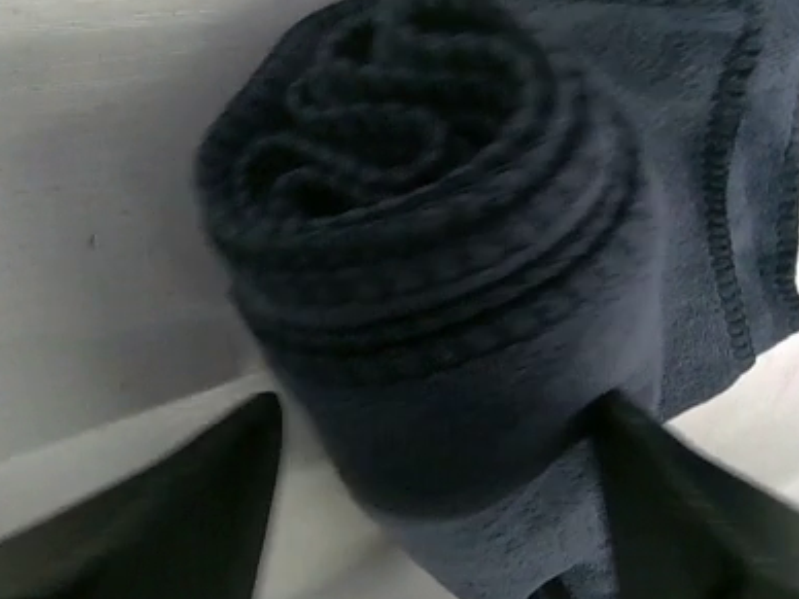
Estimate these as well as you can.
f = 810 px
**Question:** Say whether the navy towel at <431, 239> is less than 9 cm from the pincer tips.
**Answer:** Yes.

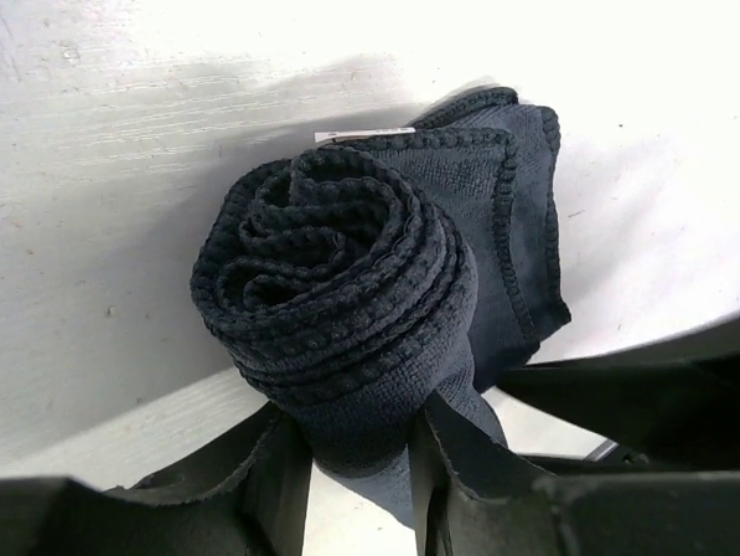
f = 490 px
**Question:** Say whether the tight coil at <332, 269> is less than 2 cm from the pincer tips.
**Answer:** No.

